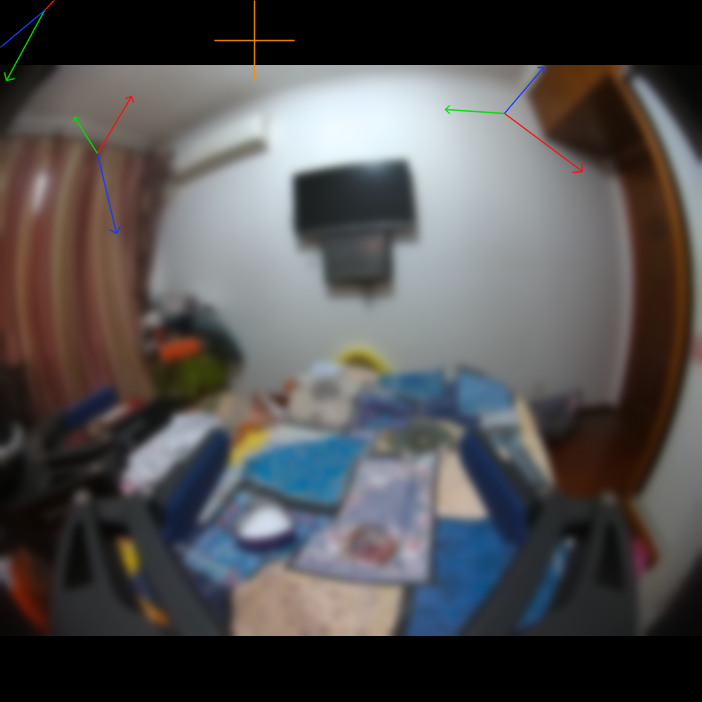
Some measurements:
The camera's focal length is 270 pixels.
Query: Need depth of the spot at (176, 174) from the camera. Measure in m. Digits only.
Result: 1.59
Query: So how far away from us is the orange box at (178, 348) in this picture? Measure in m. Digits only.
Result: 1.51
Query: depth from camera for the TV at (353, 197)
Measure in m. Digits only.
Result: 1.43
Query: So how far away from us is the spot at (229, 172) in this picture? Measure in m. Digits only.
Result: 1.62
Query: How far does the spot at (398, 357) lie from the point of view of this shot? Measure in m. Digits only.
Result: 1.71
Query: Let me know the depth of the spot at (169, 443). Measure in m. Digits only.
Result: 0.79
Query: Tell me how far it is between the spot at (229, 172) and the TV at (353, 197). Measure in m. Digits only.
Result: 1.07
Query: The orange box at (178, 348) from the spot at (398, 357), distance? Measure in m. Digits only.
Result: 1.42
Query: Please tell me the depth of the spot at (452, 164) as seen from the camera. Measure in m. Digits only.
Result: 1.29
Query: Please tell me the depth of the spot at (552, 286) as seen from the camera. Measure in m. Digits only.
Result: 1.32
